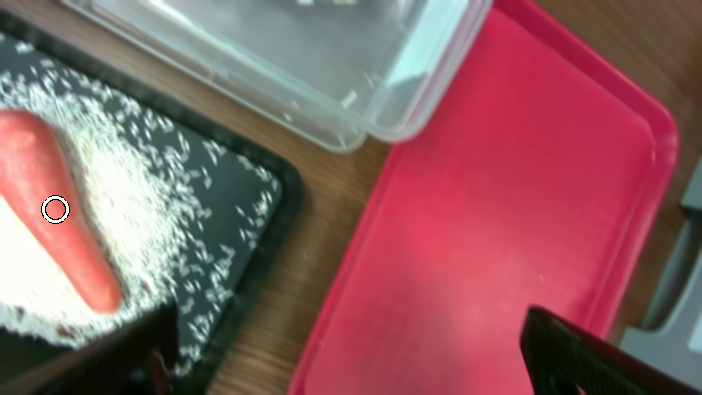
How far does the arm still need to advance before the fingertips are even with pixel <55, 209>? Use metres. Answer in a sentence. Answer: Ignoring sideways offset, pixel <55, 209> is ahead of the fingertips along the gripper's axis by 0.110 m.
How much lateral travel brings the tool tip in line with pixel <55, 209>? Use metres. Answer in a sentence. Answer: With respect to the gripper tips, the lateral displacement of pixel <55, 209> is 0.171 m to the left.
